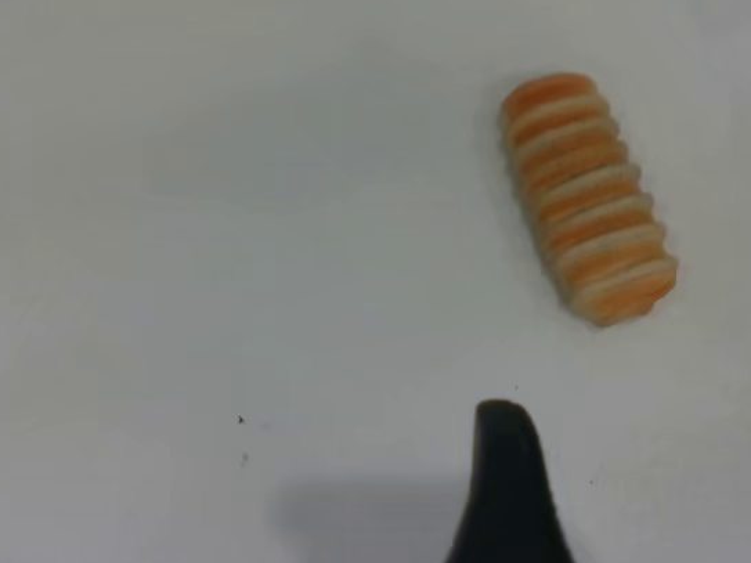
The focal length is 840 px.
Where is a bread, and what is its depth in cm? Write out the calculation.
Position in the image: (599, 234)
Endpoints: (534, 81), (635, 316)
Apparent size = √((635 - 534)² + (316 - 81)²) = 256 px
True size ≈ 14.7 cm
Depth = focal length · true size / apparent size = 840 · 14.7 / 256 = 48.2 cm
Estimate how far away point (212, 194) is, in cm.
52.4
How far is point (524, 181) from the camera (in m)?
0.489
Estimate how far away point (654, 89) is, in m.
0.528
